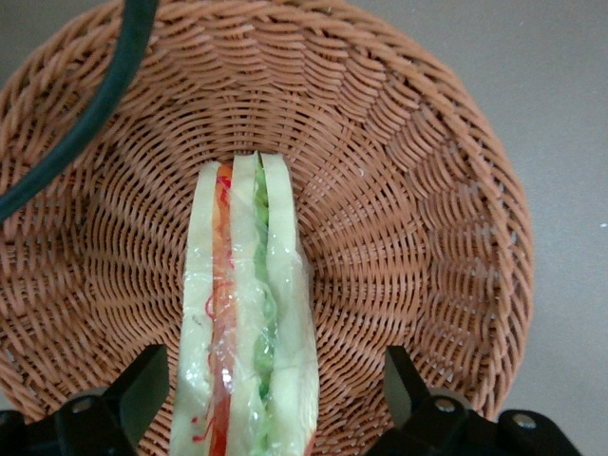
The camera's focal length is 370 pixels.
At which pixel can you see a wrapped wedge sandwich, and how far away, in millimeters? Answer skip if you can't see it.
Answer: <249, 323>, 154mm
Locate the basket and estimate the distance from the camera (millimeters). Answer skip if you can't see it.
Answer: <408, 237>, 213mm
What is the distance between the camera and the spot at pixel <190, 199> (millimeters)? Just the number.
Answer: 219
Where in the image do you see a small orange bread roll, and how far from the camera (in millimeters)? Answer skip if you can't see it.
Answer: skip
